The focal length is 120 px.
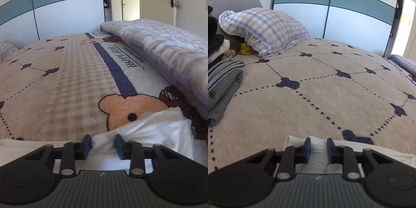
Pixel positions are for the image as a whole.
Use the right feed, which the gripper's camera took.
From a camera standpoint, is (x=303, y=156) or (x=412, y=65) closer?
(x=303, y=156)

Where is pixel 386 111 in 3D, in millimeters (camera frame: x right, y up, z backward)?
(190, -16, -263)

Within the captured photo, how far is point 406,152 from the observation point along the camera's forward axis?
0.535 ft

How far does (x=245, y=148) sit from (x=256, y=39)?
0.507 meters

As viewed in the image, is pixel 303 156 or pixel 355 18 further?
pixel 355 18

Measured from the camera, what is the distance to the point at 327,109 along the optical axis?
0.790ft

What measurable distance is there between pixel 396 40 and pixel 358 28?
0.594m

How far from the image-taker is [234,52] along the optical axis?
323mm

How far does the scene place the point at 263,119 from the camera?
0.197 meters

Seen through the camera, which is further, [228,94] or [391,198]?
[228,94]

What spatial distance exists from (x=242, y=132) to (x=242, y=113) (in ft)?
0.153

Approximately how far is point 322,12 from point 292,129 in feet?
5.156

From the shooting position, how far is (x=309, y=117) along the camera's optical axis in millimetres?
215

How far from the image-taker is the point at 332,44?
0.860 meters

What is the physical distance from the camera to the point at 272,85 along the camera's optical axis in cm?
29.1

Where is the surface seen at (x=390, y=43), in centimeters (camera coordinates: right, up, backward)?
(109.7, 89.4, -126.8)

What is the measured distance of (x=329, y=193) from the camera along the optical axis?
0.143ft
